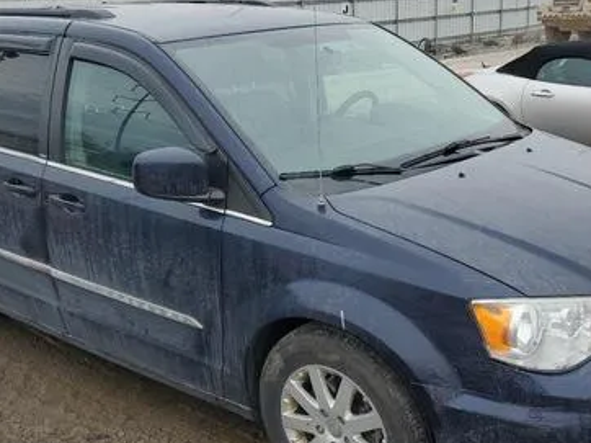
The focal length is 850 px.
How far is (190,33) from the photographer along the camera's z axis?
3.74m

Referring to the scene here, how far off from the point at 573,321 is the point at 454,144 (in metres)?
1.27

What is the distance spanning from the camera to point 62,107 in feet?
12.8

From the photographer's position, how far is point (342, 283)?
9.49ft

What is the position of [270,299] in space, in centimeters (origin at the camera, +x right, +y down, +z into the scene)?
(-9, 29, 309)

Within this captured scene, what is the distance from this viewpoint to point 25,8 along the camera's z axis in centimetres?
442

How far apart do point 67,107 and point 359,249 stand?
1.71 metres

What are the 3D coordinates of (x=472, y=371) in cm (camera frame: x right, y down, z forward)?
(56, 47, 266)

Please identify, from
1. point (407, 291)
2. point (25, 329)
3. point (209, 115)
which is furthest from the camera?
point (25, 329)

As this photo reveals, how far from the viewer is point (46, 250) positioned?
158 inches

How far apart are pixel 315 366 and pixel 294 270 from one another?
1.15ft

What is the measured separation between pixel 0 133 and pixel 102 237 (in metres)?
0.97

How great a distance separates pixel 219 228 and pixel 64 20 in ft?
4.80

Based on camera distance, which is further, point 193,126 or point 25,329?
point 25,329

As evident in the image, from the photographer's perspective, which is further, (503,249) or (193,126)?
(193,126)

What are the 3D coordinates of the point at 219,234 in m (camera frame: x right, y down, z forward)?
(-0.29, 0.05, 3.23)

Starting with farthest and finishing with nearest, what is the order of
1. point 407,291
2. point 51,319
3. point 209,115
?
point 51,319, point 209,115, point 407,291

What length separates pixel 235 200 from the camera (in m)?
3.21

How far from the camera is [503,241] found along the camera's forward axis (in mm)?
2833

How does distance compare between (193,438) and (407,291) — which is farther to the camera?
(193,438)

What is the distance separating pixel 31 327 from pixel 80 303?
103cm

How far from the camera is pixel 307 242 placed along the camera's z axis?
2.99 meters

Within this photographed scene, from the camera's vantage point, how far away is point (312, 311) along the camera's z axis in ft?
9.66
